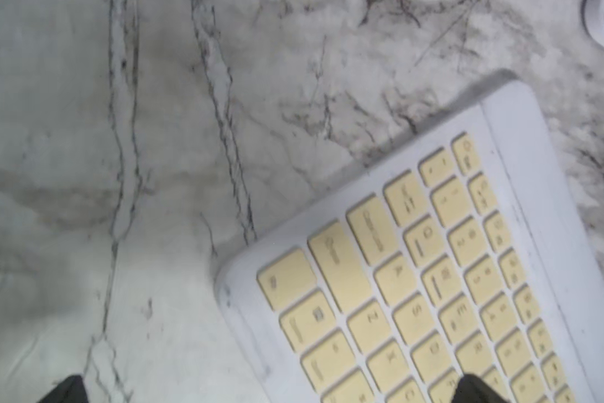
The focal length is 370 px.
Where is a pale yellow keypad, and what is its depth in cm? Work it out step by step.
Position in the image: (405, 196)
Edges: (394, 180), (418, 218)
Span in pixels = √((418 - 394)² + (218 - 180)²) = 45 px
True span ≈ 1.7 cm
Depth = focal length · true span / span in pixels = 370 · 1.7 / 45 = 14.0 cm
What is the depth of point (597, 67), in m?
0.170
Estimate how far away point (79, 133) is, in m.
0.113
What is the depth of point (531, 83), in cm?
16.1
